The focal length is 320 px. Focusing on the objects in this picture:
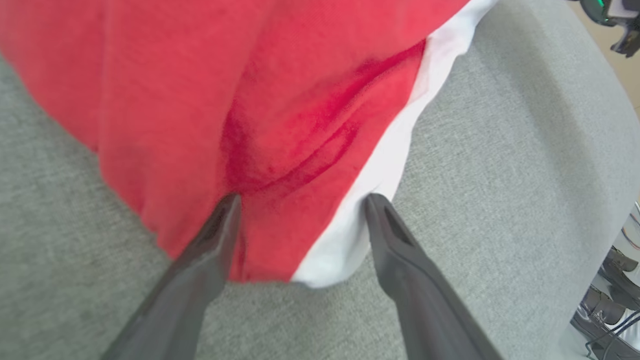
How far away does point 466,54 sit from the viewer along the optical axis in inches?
7.70

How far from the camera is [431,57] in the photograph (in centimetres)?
15.0

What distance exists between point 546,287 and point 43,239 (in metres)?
0.229

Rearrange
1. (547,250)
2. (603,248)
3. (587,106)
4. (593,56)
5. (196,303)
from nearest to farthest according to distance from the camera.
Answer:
(196,303), (547,250), (603,248), (587,106), (593,56)

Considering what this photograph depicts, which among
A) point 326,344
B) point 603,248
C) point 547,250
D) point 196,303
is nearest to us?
point 196,303

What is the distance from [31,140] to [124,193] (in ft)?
0.093

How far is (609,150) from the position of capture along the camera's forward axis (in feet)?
0.905

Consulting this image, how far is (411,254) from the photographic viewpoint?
0.256 feet

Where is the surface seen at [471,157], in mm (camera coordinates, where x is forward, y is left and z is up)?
(166, -78, 12)

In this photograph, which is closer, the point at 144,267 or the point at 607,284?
the point at 144,267

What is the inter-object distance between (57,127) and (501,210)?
7.60 inches

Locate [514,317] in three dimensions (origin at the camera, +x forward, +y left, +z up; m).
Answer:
(0.158, -0.096, -0.068)

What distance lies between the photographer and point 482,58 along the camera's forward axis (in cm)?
20.5

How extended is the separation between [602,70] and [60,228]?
0.454 metres

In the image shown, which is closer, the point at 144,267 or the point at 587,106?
the point at 144,267

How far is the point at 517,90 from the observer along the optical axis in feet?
0.706

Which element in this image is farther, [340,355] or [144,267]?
[340,355]

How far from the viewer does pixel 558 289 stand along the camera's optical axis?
18.8 cm

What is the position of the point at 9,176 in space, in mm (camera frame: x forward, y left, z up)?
(72, 79, 1)

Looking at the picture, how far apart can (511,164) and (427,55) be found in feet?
0.281

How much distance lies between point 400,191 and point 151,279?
9.7 cm

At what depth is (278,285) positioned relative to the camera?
0.326 feet

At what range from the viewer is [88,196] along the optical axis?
0.079m
